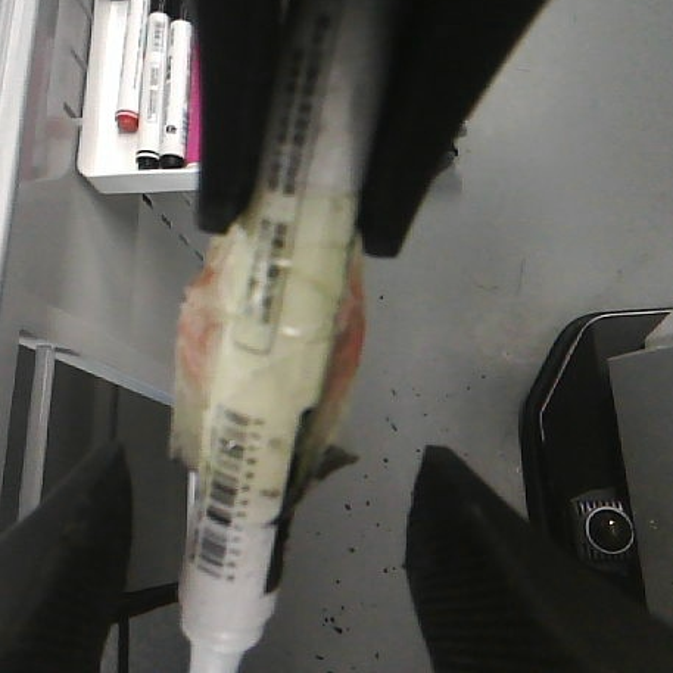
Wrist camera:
### What depth would a depth sensor at the camera report for the marker at 128,94?
A: 101.6 centimetres
B: 69.1 centimetres
C: 47.1 centimetres
C: 47.1 centimetres

### left/right distance from the fingertips to the marker at 128,94
A: right: 8.7 centimetres
B: left: 8.7 centimetres
B: left: 8.7 centimetres

### how far is the marker at 128,94 off the gripper line vertically in the hand cam
A: down: 2.5 centimetres
B: up: 2.5 centimetres
B: up: 2.5 centimetres

